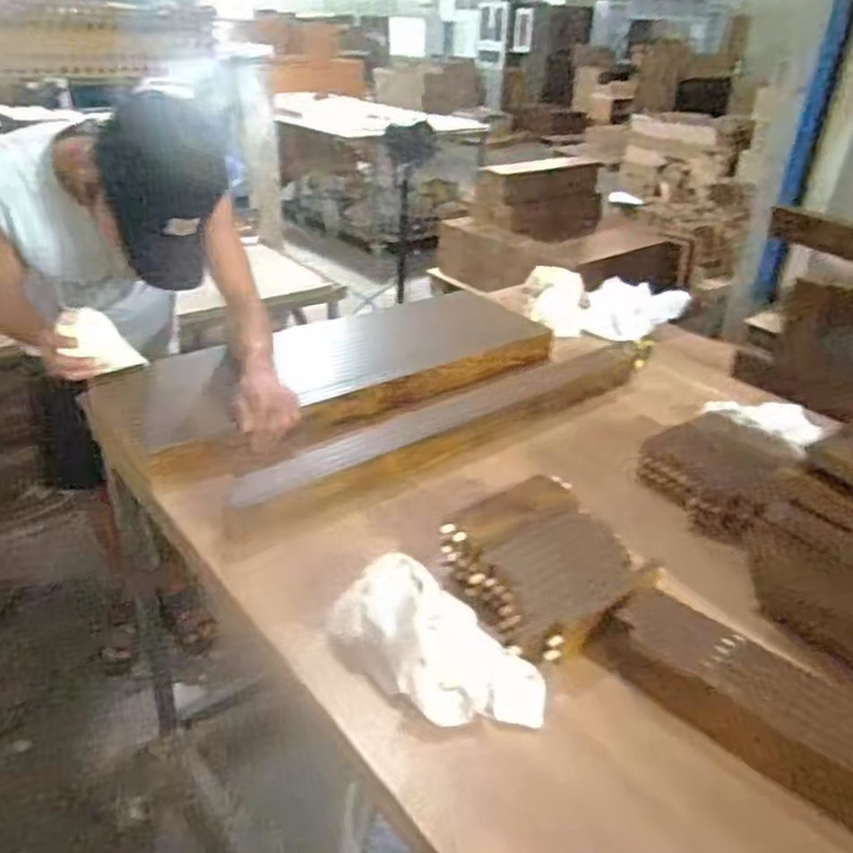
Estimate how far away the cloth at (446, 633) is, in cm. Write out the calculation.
Edges: (364, 566), (541, 727)
Actual span: about 25.7 cm
Span in pixels = sqrt((541 - 364)^2 + (727 - 566)^2) = 239 px
Focal length: about 720 px
Distance = focal length * actual span / span in pixels = 720 * 25.7 / 239 = 77.4 cm
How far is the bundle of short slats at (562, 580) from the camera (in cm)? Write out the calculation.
Edges: (455, 512), (581, 647)
Actual span: about 23.1 cm
Span in pixels = sqrt((581 - 455)^2 + (647 - 512)^2) = 185 px
Distance = focal length * actual span / span in pixels = 720 * 23.1 / 185 = 89.9 cm
